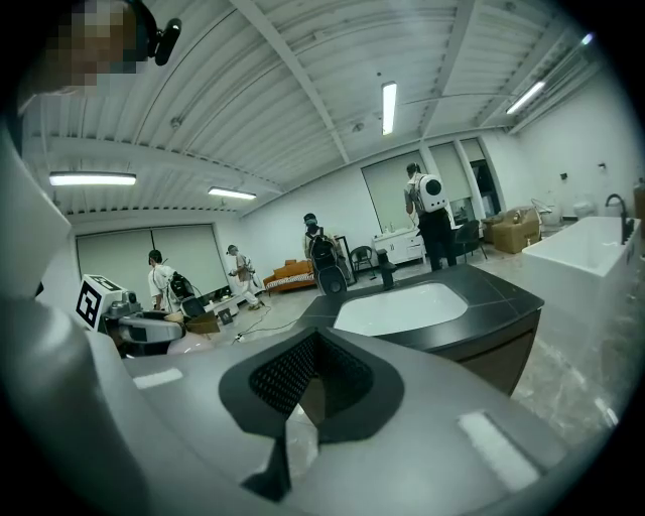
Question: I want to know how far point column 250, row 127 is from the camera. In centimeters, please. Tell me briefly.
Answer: From the lens, point column 250, row 127 is about 160.6 cm away.

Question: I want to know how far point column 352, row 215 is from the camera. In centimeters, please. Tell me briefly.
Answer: From the lens, point column 352, row 215 is about 361.4 cm away.

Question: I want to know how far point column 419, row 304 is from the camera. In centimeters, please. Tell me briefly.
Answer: From the lens, point column 419, row 304 is about 47.8 cm away.

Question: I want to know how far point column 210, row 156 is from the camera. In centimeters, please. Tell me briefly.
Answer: From the lens, point column 210, row 156 is about 181.0 cm away.

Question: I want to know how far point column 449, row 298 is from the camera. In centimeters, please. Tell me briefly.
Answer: From the lens, point column 449, row 298 is about 41.5 cm away.

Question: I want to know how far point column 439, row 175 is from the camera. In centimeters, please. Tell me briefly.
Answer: From the lens, point column 439, row 175 is about 274.3 cm away.

